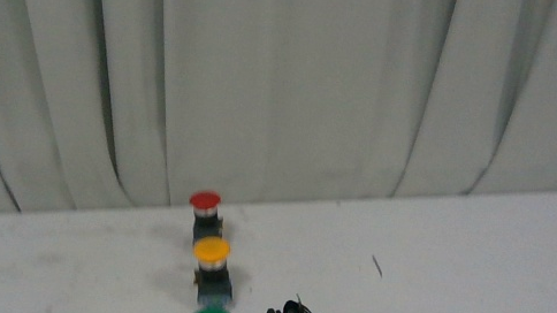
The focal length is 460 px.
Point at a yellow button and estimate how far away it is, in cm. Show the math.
Position in the image: (211, 249)
Endpoints: (193, 250), (229, 250)
Size in the image = 229 − 193 = 36 px
Physical size ≈ 3.5 cm
Depth = focal length × physical size ÷ size in the image = 460 × 3.5 ÷ 36 = 44.7 cm
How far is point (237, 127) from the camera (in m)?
0.597
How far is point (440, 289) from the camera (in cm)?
50.4
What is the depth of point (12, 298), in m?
0.515
